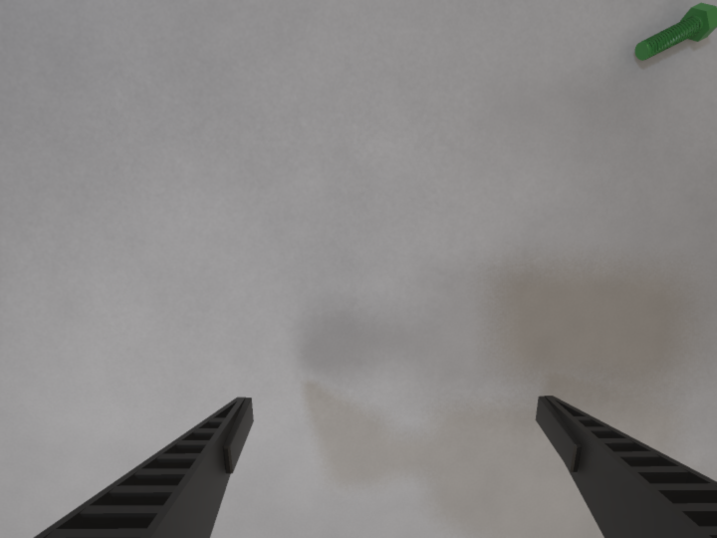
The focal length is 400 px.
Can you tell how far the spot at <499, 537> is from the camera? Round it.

18 cm

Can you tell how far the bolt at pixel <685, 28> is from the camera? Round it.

13 cm

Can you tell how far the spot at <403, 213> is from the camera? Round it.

14 cm

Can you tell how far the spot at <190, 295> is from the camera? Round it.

14 cm

